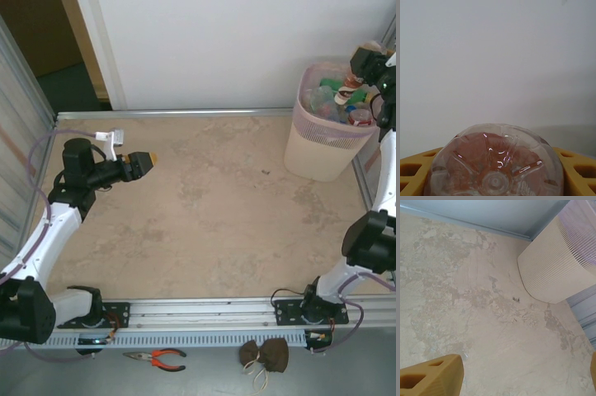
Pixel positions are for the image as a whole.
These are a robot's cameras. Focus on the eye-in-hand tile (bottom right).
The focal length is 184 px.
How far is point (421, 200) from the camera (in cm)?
53.3
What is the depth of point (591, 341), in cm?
82.4
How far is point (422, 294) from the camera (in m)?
0.36
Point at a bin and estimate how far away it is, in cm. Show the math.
Position in the image: (556, 269)
Edge pixels: (549, 223), (587, 288)
Span in pixels = √((587 − 549)² + (288 − 223)²) = 75 px
True span ≈ 23.3 cm
Depth = focal length × true span / span in pixels = 184 × 23.3 / 75 = 57.2 cm
